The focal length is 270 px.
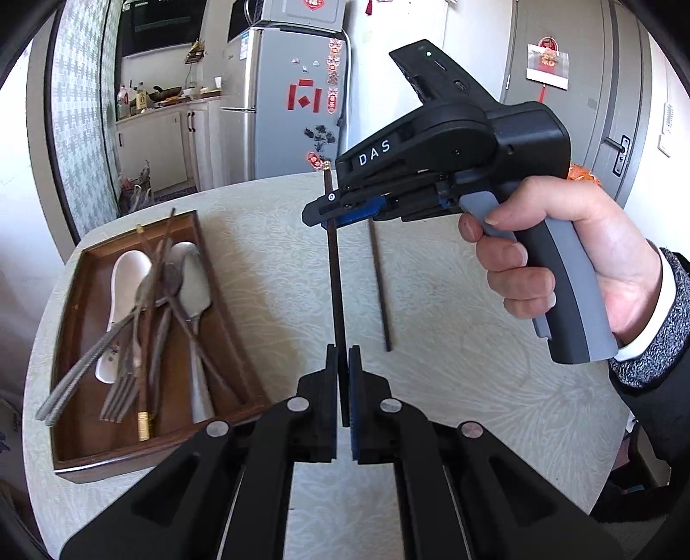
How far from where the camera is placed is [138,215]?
1.128 feet

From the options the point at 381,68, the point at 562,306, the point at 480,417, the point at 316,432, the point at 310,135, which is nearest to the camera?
the point at 316,432

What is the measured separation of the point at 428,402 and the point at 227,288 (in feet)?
0.67

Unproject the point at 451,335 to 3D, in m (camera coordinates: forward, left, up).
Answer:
(0.223, -0.098, -0.045)

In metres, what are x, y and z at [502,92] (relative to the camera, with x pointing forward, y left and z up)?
(0.992, -0.909, 1.097)

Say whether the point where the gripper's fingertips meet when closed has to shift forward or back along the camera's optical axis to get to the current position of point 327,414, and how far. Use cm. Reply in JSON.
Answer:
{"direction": "back", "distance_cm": 5.2}

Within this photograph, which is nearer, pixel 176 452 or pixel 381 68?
pixel 176 452

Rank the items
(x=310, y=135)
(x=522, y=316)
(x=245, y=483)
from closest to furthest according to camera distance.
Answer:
(x=245, y=483)
(x=522, y=316)
(x=310, y=135)

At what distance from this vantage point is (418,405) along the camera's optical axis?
17.0 centimetres

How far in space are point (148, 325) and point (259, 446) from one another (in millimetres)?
162

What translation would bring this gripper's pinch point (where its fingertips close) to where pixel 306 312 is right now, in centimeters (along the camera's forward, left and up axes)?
(9.8, 3.0, 1.1)

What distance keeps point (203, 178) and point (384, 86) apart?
111.5cm

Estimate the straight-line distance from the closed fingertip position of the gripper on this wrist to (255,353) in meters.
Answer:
0.09

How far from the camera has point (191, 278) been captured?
21.9 centimetres

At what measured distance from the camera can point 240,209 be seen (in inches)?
14.40

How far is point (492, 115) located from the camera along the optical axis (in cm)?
8.8

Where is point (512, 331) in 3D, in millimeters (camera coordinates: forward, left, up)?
(231, -177, -48)

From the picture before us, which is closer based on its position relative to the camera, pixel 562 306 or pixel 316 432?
pixel 316 432

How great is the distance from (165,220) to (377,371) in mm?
308

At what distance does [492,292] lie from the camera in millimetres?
276

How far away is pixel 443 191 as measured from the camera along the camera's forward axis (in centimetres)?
12.7

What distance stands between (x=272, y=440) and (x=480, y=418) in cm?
17.0

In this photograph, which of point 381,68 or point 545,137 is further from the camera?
point 381,68

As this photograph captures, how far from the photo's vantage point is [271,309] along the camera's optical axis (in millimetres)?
226

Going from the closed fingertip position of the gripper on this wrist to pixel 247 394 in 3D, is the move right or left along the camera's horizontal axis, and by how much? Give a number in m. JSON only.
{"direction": "left", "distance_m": 0.061}

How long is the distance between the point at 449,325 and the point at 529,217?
149 mm

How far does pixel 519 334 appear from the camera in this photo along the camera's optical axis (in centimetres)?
22.9
